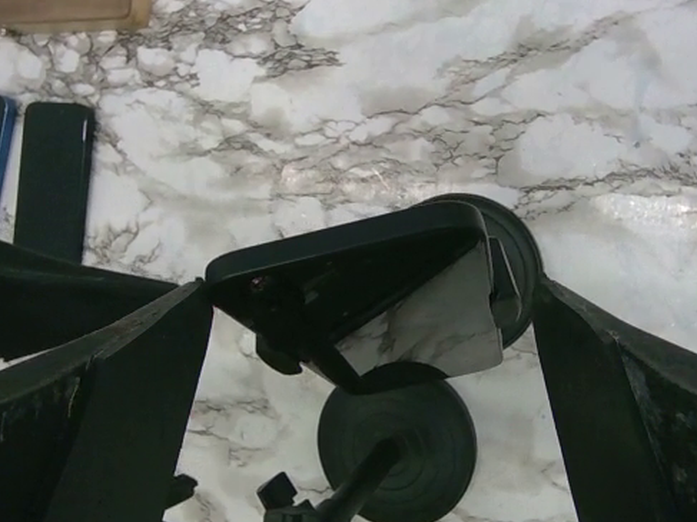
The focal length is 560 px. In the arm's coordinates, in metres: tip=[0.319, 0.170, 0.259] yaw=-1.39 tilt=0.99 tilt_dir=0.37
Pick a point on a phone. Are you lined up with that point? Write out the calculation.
Phone: pixel (56, 146)
Where the gripper would land, going straight down: (374, 294)
Offset right in the picture ~ -0.359 m
Offset up in the picture ~ 0.115 m
Picture right, in the arm's axes = (cos(yaw), sin(yaw)) = (cos(-1.39), sin(-1.39)) = (0.180, -0.984)
Picture up, in the arm's axes = (-sin(yaw), cos(yaw)) = (0.984, 0.180)
Move = offset right * picture right + offset up * picture up = -0.359 * (0.180, -0.984) + 0.115 * (0.984, 0.180) = (0.049, 0.374) m
Goal = tip + move = (0.319, 0.170) + (0.049, 0.374) = (0.368, 0.544) m
Distance to move = sqrt(0.049**2 + 0.374**2) = 0.377 m
Lined up (within 0.02 m)? 0.377 >= 0.02, so no
